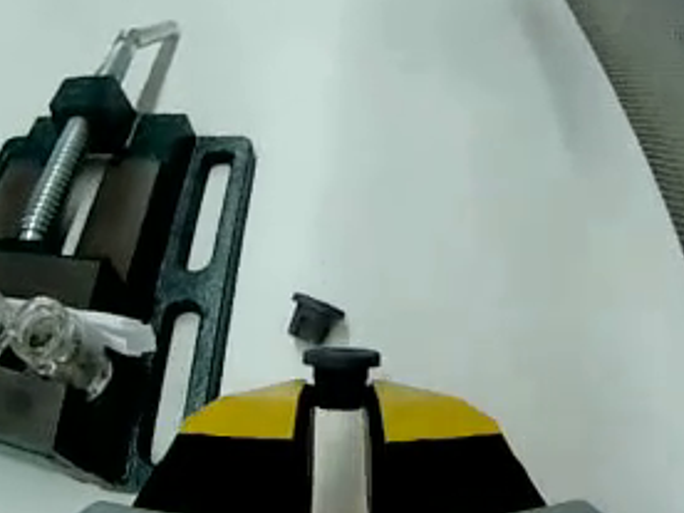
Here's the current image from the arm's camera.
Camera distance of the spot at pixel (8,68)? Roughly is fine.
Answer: 28 centimeters
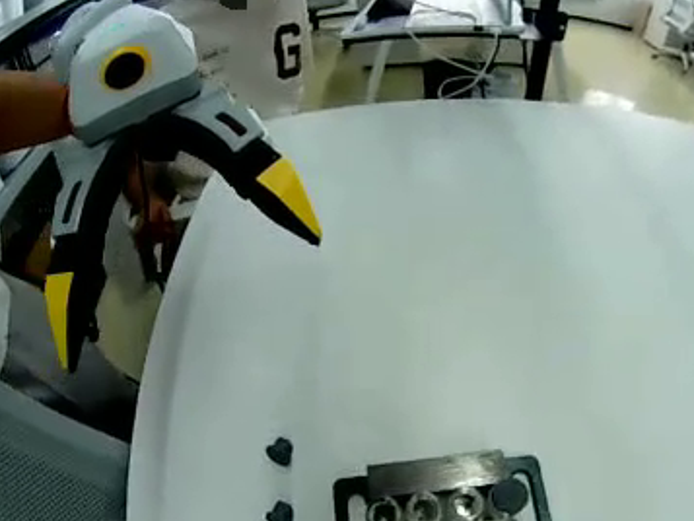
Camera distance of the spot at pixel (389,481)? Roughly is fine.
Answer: 20 centimeters
